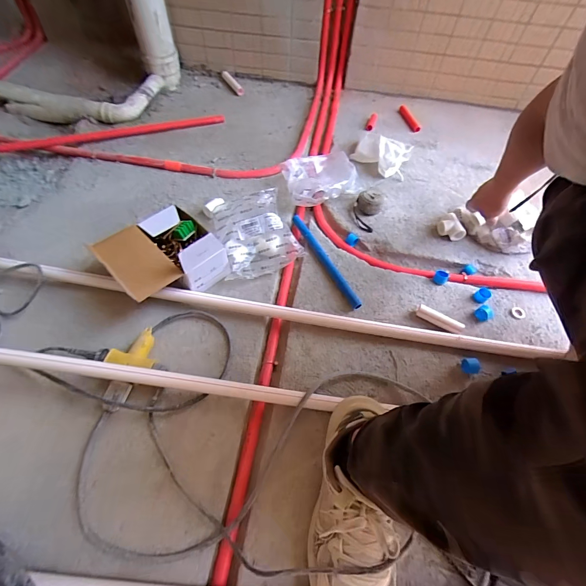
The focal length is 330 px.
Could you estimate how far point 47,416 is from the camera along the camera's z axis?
1.696 ft

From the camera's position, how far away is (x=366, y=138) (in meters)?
0.972

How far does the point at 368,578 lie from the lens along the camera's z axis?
386 millimetres

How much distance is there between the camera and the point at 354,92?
1159 mm

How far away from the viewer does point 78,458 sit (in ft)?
1.637

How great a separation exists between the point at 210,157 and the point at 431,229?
625mm

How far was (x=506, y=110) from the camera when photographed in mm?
1154

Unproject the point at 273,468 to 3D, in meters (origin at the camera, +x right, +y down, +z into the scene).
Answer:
(-0.032, 0.278, 0.519)

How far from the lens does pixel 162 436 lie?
0.525 m

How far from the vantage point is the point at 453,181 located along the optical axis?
95.5 centimetres

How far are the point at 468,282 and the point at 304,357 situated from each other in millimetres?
422

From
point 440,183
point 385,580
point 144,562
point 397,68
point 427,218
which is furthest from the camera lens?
point 397,68

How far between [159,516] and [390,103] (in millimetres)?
1304

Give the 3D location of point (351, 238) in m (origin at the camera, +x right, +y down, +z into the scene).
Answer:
(0.143, -0.133, 0.796)

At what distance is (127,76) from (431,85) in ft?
3.378

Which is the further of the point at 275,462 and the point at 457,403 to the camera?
the point at 275,462

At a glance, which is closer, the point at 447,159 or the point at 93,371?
the point at 93,371

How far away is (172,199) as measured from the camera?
0.825m

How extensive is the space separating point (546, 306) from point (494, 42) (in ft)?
2.941

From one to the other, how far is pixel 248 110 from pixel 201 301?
29.19 inches

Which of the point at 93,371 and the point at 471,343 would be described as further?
the point at 471,343

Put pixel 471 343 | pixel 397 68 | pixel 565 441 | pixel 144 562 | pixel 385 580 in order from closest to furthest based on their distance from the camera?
pixel 565 441
pixel 385 580
pixel 144 562
pixel 471 343
pixel 397 68

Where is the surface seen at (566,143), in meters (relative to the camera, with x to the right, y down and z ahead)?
(0.245, -0.134, 0.292)
